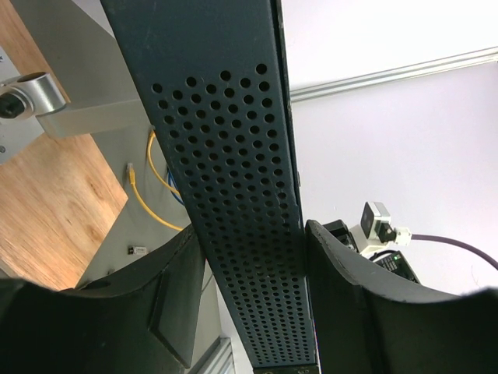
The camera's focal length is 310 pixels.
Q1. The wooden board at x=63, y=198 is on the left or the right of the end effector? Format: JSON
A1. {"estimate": "left"}

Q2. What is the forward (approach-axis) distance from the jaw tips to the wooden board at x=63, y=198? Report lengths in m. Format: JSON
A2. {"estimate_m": 0.16}

